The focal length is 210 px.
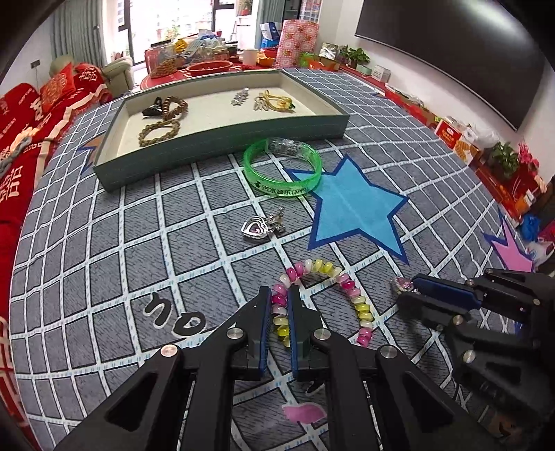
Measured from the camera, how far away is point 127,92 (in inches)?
59.55

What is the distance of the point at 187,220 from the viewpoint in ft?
0.515

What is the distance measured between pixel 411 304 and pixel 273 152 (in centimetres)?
18.8

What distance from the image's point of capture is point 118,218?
0.150 meters

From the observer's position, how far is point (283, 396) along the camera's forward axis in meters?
0.099

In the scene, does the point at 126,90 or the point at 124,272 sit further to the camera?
the point at 126,90

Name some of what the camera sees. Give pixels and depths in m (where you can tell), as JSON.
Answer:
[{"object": "blue star", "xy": [350, 211], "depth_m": 0.180}, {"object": "shallow tray", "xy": [222, 146], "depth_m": 0.192}, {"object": "silver heart pendant", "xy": [255, 227], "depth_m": 0.155}, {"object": "green bangle", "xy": [277, 190]}, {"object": "gold chain", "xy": [273, 100]}]

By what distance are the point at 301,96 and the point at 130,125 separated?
27.5 cm

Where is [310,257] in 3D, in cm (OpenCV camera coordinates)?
(2.2, 1.5, 15.1)

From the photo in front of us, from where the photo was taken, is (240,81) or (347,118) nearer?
(347,118)

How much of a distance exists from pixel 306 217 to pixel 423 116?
1.623m

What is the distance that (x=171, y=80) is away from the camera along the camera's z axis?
2.238ft

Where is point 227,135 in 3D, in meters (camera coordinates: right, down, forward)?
(-0.050, -0.097, 0.183)

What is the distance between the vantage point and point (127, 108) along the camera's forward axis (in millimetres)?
241

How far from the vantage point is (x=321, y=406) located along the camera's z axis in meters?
0.096

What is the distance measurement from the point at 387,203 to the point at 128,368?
25.8 cm

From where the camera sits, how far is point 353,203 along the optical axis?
0.187 metres

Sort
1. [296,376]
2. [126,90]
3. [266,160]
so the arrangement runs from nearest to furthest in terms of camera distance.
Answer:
1. [296,376]
2. [266,160]
3. [126,90]
